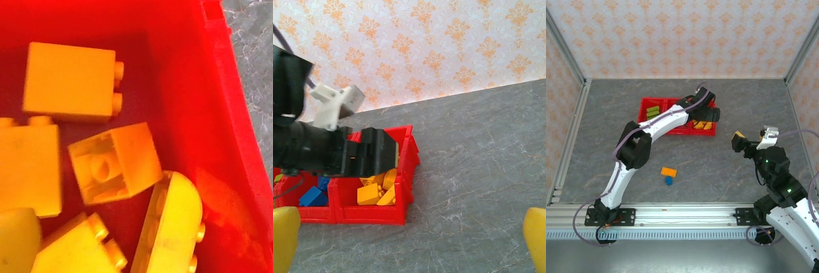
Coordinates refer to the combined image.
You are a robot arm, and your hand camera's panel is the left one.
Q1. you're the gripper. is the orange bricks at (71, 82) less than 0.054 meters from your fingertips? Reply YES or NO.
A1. NO

